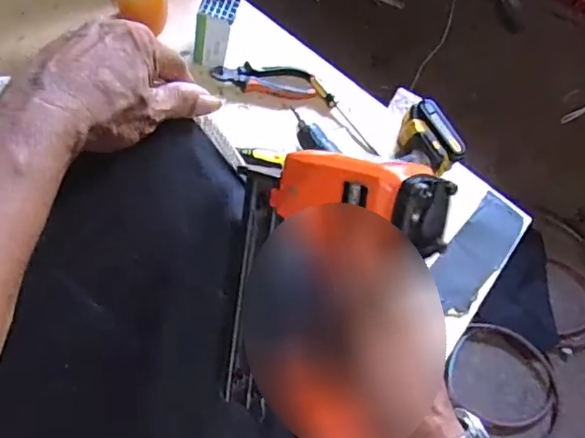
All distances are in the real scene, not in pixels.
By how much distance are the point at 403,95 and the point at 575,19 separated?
3.165ft

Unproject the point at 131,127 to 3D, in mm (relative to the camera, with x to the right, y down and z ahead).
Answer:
(-100, -57, 336)

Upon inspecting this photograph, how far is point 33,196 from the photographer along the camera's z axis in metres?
0.265

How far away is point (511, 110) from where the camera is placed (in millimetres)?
1544

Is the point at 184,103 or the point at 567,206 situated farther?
the point at 567,206

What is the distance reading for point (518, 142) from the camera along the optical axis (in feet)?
5.056

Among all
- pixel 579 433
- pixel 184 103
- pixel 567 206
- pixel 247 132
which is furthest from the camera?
pixel 567 206

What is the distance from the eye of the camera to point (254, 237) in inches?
16.37

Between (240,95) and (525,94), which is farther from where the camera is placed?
(525,94)

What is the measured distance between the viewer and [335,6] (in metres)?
1.572

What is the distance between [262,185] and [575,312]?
3.948ft

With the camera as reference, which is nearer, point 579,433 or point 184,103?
point 184,103

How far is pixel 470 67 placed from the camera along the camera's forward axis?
1.559m

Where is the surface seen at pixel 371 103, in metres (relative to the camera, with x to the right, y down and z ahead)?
(0.130, -0.193, 0.913)

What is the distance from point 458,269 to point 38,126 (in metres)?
0.677

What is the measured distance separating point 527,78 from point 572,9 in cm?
26.9

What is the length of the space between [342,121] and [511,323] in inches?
28.59

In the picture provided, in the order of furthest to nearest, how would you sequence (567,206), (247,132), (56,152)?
1. (567,206)
2. (247,132)
3. (56,152)

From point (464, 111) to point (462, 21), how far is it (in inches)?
10.69

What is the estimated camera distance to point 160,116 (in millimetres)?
361

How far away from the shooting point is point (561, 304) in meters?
1.360

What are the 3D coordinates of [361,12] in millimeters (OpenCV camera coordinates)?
(199, -601, 1586)

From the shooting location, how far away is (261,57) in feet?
2.853
